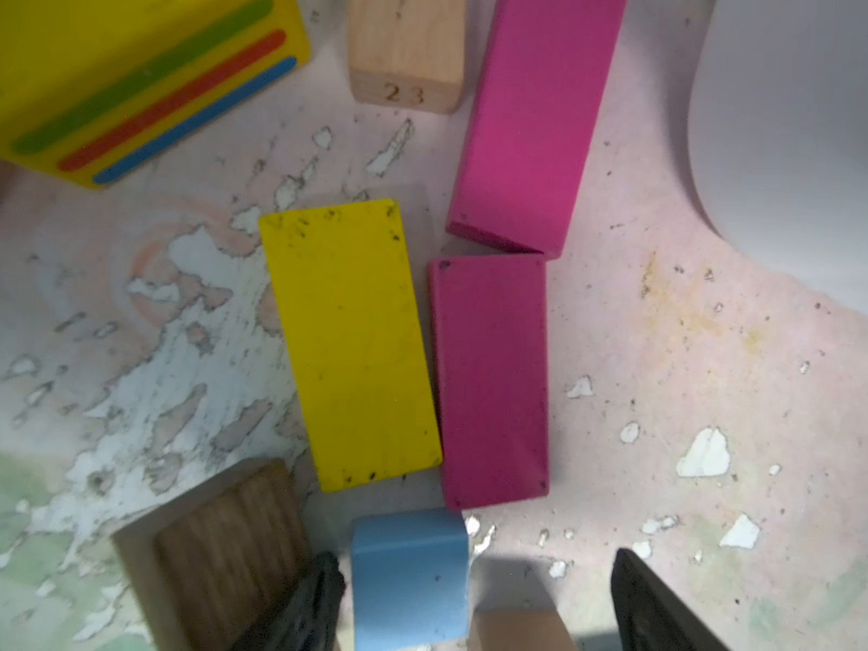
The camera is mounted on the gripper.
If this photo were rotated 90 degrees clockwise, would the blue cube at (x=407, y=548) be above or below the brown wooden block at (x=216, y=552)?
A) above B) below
B) below

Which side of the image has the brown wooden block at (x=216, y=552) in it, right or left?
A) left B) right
A) left

